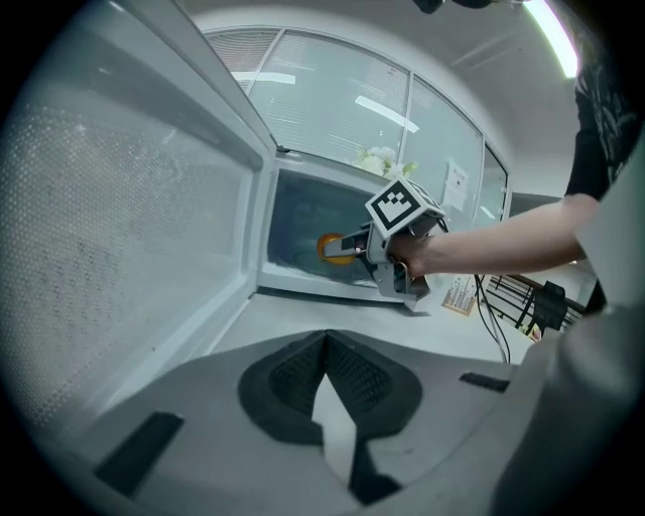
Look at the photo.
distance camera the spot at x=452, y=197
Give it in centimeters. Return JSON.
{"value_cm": 106.1}
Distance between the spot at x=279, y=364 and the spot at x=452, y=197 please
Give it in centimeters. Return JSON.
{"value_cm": 163.9}
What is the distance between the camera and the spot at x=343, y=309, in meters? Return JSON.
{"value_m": 0.286}
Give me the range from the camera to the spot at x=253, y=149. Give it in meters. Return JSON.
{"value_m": 0.132}
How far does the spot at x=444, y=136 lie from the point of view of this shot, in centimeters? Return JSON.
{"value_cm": 88.5}
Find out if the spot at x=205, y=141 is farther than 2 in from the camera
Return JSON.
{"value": true}
